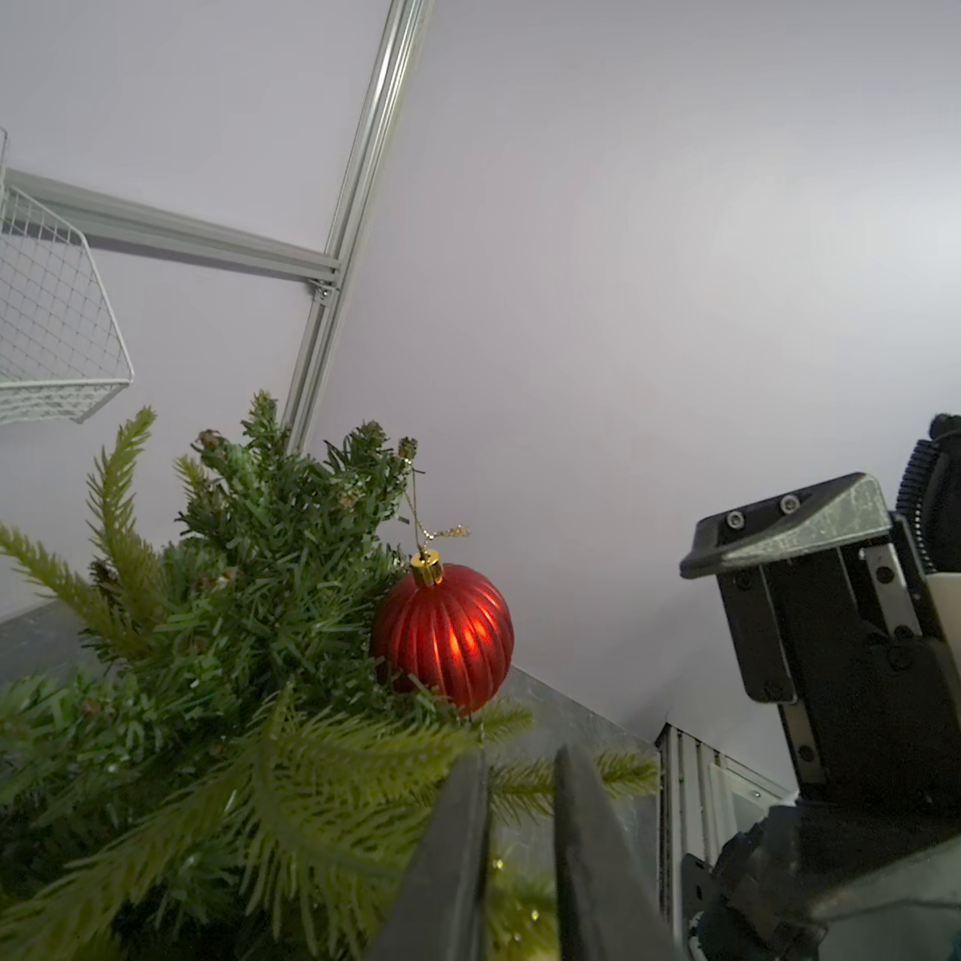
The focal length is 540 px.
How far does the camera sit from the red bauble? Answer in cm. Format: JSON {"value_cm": 19.4}
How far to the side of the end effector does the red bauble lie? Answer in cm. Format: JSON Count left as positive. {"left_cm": 2.4}
